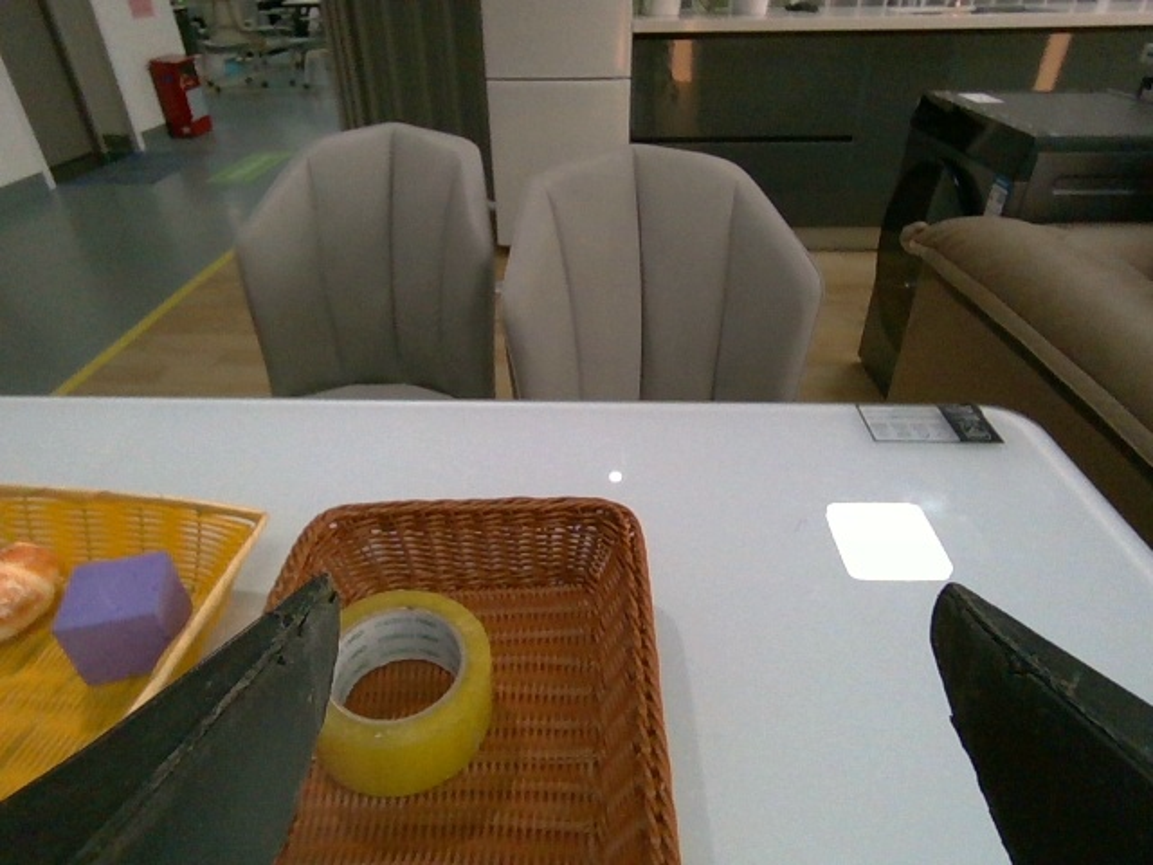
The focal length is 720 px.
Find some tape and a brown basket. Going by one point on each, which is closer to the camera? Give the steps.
Tape: at (406, 736), depth ≈ 39.1 cm
Brown basket: at (460, 516), depth ≈ 54.2 cm
Compare the depths: 39.1 < 54.2
Closer to the camera: tape
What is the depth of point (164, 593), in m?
0.49
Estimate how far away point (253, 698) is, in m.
0.08
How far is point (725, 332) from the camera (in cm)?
111.8
